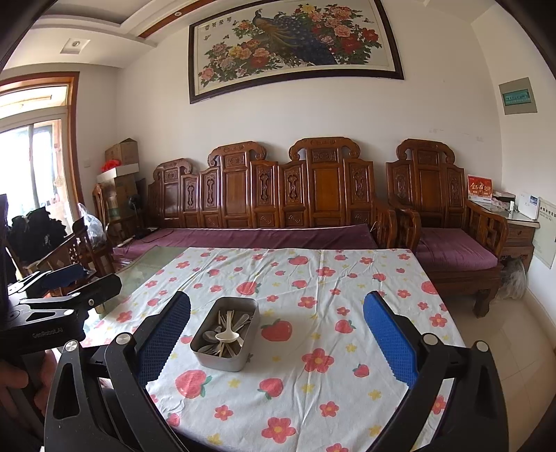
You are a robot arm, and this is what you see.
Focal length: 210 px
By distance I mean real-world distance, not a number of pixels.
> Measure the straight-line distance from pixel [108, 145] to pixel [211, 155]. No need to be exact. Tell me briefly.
About 1.5 metres.
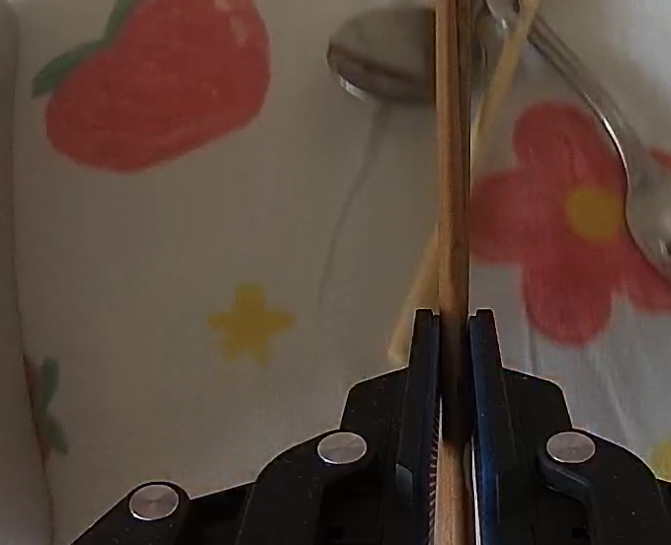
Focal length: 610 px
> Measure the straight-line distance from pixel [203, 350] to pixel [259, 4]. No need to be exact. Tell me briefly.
About 0.1 metres.
